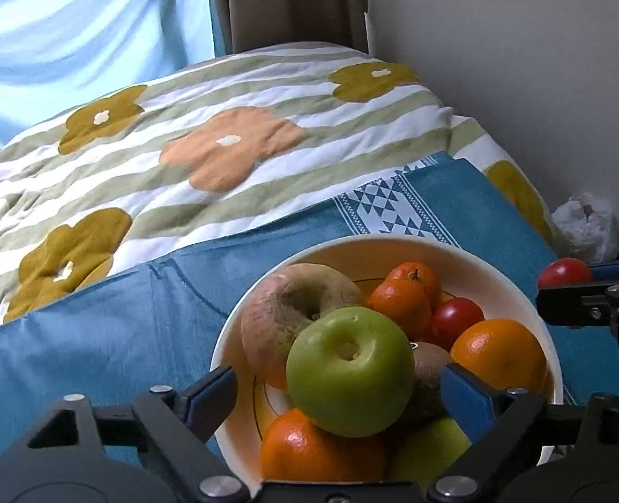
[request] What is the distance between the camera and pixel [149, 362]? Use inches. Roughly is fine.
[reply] around 10 in
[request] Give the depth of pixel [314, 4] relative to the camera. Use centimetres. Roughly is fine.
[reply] around 124 cm
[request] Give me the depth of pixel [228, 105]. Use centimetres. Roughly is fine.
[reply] around 90 cm
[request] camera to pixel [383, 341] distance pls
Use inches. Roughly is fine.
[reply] around 6 in
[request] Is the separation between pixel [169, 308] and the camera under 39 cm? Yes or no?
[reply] yes
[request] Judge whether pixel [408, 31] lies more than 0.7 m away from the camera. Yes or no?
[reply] yes
